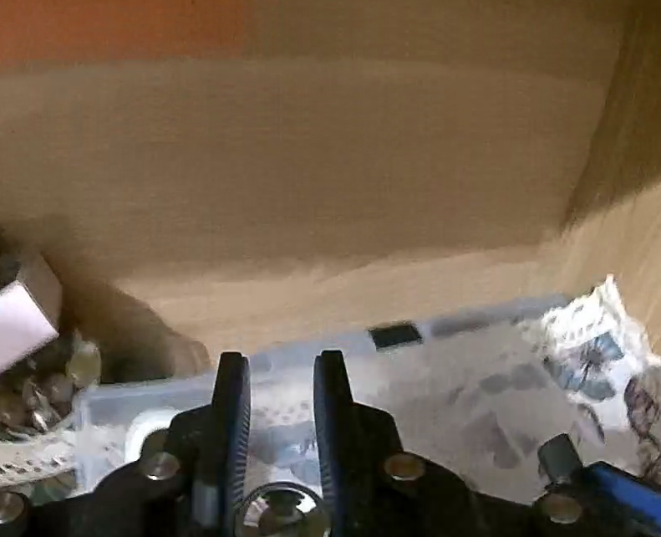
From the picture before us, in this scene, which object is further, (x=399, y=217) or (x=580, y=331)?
(x=580, y=331)

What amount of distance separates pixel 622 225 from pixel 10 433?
465mm

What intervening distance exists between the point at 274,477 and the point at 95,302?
0.527ft

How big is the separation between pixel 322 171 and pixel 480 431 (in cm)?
20.6

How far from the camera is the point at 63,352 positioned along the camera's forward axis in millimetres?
263

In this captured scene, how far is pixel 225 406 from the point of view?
97 mm

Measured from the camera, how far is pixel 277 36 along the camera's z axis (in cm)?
25.8

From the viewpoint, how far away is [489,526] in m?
0.068

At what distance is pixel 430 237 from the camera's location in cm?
40.3

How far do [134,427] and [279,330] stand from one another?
0.185 metres

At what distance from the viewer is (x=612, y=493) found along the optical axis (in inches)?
6.73

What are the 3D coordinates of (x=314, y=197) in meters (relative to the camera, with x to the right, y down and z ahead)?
(-0.010, -0.047, 0.336)

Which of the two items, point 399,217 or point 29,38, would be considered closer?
point 29,38

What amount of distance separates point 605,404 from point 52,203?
425 mm

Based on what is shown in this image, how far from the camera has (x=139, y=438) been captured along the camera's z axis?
21.7 centimetres

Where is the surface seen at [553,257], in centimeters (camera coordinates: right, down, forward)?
(22.0, -0.9, 47.2)

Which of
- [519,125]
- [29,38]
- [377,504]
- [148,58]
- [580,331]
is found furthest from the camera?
[580,331]

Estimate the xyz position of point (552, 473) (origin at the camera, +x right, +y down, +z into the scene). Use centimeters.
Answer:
(9.4, 8.6, 18.9)

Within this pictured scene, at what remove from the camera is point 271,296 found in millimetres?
373

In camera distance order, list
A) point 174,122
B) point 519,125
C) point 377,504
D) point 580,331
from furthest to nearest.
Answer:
1. point 580,331
2. point 519,125
3. point 174,122
4. point 377,504

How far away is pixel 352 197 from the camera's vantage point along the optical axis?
34.9 cm

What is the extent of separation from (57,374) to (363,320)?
0.829 feet

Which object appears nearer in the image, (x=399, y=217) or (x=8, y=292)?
(x=8, y=292)
